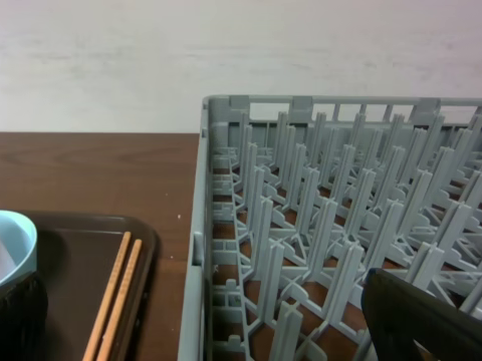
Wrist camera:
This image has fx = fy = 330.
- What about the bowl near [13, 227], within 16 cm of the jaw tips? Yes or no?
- No
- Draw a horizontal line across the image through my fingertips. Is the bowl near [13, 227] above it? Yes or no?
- Yes
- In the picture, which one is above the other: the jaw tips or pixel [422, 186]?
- Pixel [422, 186]
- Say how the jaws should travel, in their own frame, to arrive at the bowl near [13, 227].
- 18.0 cm left, 10.2 cm down, 19.5 cm forward
